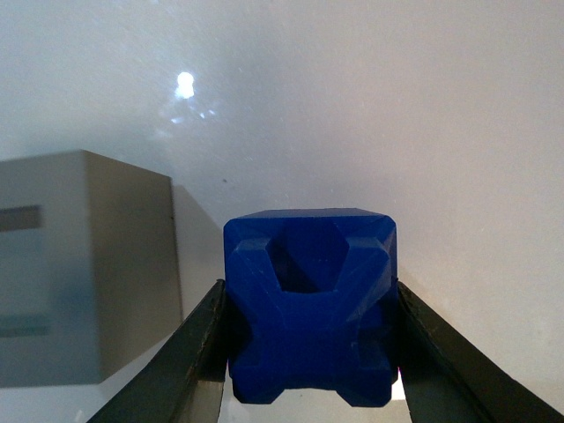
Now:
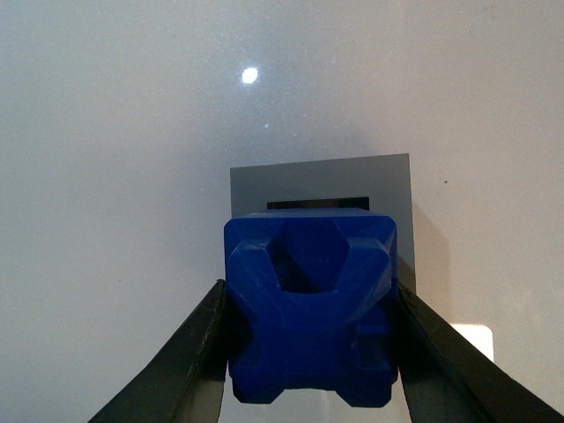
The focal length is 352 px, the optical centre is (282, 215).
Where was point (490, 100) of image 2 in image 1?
[265, 88]
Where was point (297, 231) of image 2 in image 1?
moved
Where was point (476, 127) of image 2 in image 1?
[252, 118]
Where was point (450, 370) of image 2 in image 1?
on the gripper
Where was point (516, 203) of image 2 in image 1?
[297, 200]
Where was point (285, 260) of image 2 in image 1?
moved
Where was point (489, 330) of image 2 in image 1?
hidden
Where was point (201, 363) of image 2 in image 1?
on the gripper
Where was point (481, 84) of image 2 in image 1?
[256, 70]
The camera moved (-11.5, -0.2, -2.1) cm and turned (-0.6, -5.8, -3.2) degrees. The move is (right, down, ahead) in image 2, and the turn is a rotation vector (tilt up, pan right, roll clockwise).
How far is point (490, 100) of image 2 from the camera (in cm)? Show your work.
Same point in image 1: (265, 88)
Lens distortion: small
Without the rotation = (265, 88) rotated by (0.6, 5.8, 3.2) degrees = (308, 84)
Shift in x = 308 - 490 = -182 px
Pixels from centre = 308 - 282 = 26 px
Depth = (focal length * move right - pixels from centre * move ahead) / shift = (352 * (-11.5) - 26 * (-2.1)) / (-182) = (-4048 - (-54.6)) / (-182) = -3993.4 / (-182) = 21.9 cm
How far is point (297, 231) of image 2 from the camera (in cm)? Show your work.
Same point in image 1: it moved, so can't triangulate
Depth by eye ~ 9.4 cm
